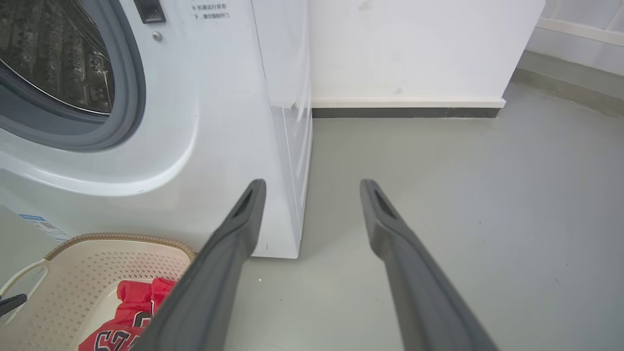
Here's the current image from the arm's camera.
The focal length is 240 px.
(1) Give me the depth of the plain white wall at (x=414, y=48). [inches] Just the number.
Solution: 29.1
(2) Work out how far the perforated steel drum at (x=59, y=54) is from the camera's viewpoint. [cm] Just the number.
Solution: 51.1
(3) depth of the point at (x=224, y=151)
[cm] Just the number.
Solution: 29.9
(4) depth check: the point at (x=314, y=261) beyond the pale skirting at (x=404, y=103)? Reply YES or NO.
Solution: NO.
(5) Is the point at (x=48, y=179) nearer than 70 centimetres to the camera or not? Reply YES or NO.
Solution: YES.
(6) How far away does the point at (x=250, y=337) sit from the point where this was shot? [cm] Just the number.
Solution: 43.6
